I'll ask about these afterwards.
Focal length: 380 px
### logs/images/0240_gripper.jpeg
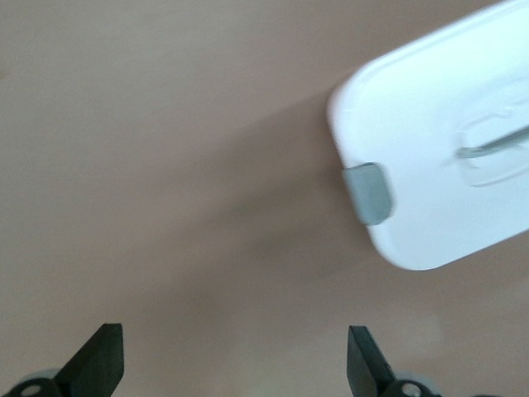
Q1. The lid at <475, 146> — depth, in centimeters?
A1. 38.6

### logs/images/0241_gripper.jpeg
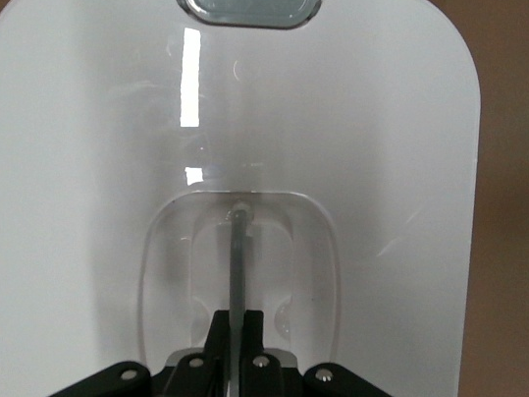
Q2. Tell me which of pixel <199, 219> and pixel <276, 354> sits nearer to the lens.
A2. pixel <276, 354>

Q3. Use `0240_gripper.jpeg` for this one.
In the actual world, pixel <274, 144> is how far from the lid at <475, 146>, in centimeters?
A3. 23.3

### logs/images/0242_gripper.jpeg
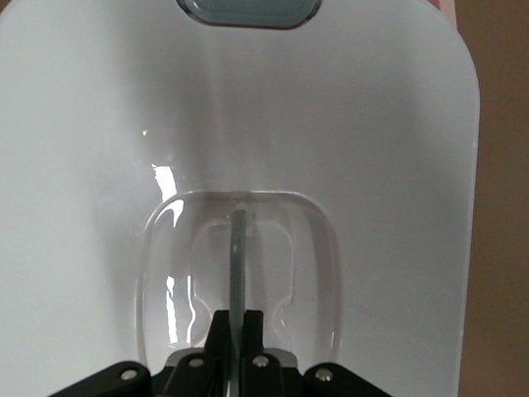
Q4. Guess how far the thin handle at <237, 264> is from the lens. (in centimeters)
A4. 16.4

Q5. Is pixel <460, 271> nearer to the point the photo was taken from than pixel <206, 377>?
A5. No

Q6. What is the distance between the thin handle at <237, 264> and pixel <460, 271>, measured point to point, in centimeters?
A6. 11.9

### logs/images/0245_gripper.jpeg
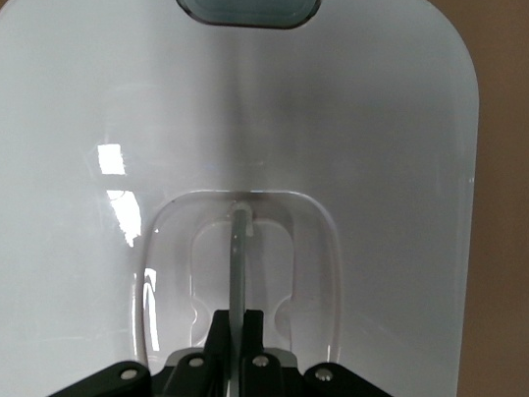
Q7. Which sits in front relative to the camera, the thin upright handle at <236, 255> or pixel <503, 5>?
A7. thin upright handle at <236, 255>

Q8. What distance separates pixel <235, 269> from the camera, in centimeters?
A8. 16.8

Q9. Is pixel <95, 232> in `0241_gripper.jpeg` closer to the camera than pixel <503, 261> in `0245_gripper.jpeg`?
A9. Yes

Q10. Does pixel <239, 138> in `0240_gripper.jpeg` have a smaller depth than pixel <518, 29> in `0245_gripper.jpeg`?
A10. No

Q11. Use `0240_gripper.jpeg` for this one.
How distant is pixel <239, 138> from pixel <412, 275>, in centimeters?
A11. 34.3

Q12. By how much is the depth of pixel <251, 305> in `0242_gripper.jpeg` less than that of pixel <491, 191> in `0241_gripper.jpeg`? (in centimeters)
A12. 31.5

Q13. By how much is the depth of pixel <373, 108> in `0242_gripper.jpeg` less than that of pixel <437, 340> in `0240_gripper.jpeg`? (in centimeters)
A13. 46.2

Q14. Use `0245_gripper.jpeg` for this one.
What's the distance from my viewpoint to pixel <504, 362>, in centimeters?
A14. 37.4

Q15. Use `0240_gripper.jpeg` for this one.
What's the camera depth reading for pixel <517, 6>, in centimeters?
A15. 34.3

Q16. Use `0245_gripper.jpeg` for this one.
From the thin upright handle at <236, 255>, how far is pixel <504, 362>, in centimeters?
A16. 34.7

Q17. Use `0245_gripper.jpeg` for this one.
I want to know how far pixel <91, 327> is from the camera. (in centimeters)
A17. 19.4

